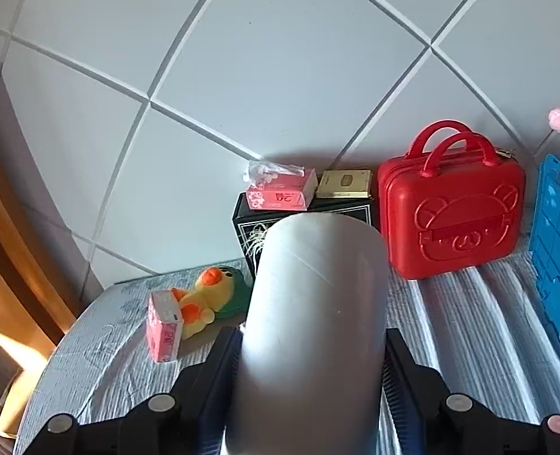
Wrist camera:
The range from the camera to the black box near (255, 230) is 69.2 cm.
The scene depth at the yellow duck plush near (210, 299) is 66.5 cm.
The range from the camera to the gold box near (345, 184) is 68.2 cm.
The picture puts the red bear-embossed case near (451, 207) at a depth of 57.5 cm.
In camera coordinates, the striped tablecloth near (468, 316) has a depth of 56.9 cm.
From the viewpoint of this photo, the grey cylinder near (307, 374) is 8.9 cm away.
